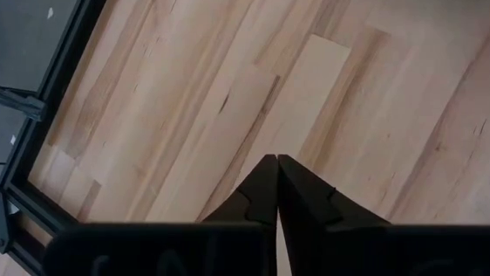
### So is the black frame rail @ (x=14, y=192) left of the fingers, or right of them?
left

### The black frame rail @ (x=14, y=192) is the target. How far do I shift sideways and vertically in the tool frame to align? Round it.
Left by 31 cm; down by 15 cm.

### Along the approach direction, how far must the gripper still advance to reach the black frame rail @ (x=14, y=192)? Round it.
20 cm.

